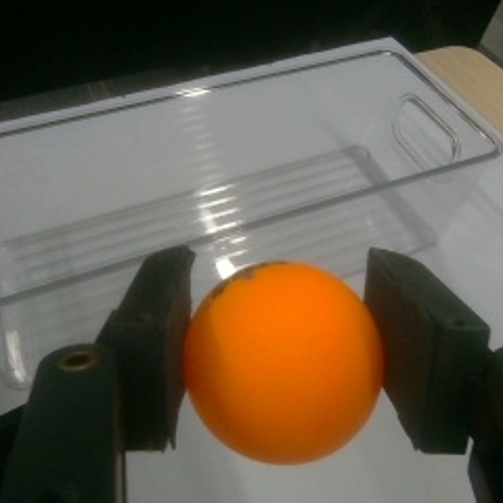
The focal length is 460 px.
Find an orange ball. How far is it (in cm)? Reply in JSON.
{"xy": [283, 351], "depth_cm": 6.6}
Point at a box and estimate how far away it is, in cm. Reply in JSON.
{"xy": [307, 158], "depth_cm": 31.4}
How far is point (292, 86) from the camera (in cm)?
26.0
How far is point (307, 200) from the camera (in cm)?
29.1
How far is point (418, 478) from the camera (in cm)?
19.8
